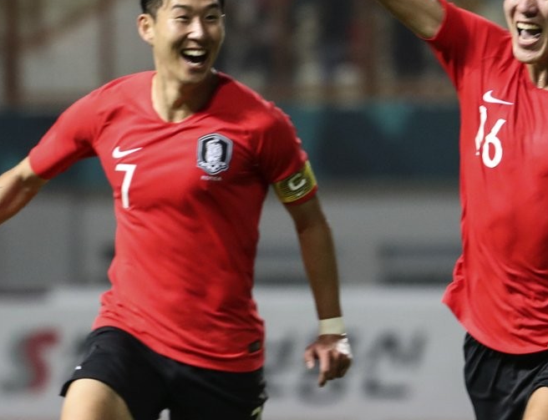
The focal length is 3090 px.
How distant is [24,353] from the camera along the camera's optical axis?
28770 mm

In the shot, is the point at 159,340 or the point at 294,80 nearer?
the point at 159,340

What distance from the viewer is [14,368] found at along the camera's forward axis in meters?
28.8

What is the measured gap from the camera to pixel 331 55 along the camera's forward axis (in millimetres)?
31063

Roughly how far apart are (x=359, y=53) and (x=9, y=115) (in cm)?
379

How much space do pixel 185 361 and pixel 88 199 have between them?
22.1 metres

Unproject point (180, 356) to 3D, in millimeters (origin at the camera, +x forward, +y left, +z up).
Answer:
(10695, 325, -509)

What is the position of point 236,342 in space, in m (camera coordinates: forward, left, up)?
(10.87, 0.13, -0.47)

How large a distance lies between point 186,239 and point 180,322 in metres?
0.29

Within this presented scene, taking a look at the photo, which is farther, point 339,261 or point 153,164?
point 339,261

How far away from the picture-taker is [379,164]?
3171 cm

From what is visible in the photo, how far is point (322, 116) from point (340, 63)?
592mm

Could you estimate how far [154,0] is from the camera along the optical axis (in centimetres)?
1096

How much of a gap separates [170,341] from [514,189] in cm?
140

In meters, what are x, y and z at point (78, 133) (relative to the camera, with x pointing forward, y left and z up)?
(11.22, 0.71, 0.28)

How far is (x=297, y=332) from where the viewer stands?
1118 inches

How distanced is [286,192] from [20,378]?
17986 mm

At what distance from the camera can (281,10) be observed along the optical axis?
30830 mm

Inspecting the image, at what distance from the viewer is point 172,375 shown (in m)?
10.7

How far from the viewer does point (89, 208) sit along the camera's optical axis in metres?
32.7

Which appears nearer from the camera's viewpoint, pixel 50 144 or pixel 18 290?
pixel 50 144
